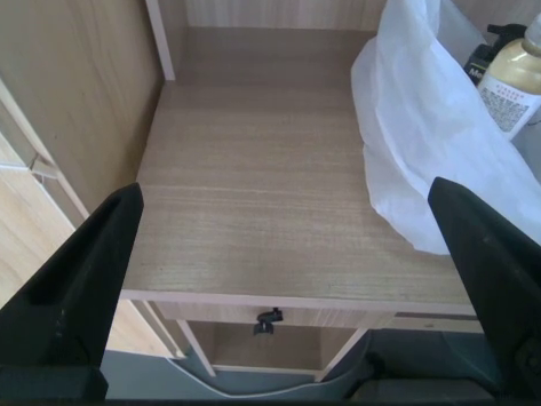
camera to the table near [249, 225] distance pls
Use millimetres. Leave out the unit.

410

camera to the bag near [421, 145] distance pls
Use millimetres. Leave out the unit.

380

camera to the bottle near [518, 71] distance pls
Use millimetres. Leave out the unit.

369

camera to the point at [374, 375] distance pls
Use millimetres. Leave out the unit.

1010

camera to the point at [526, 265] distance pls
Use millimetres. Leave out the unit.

95

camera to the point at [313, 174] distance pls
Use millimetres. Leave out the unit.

455

